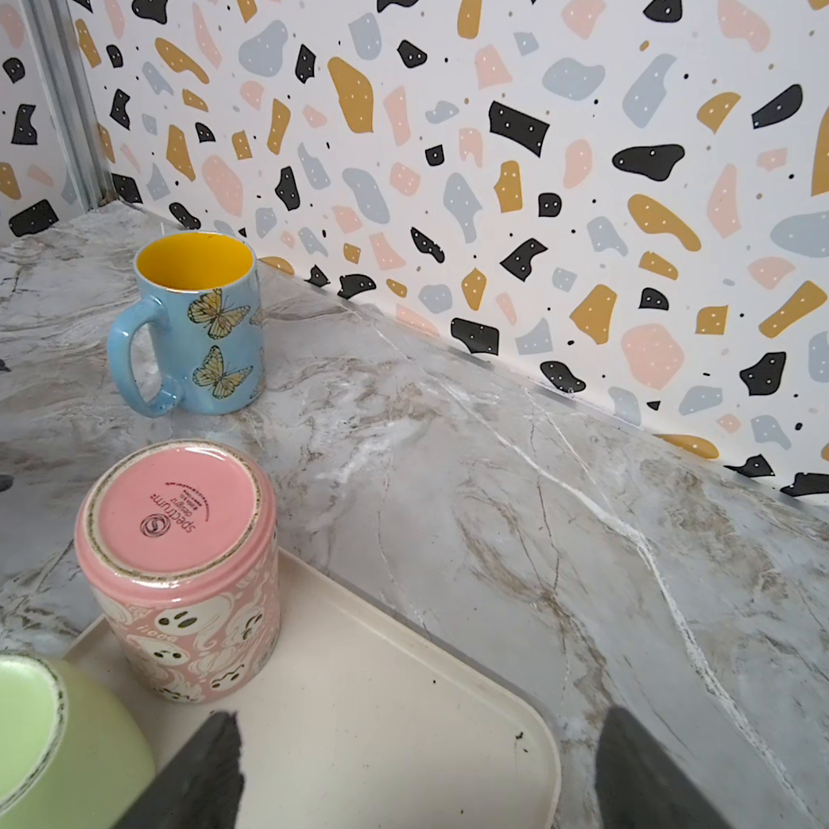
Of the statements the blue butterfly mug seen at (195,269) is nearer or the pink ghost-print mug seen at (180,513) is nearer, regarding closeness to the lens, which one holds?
the pink ghost-print mug is nearer
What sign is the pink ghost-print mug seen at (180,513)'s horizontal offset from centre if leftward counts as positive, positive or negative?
positive
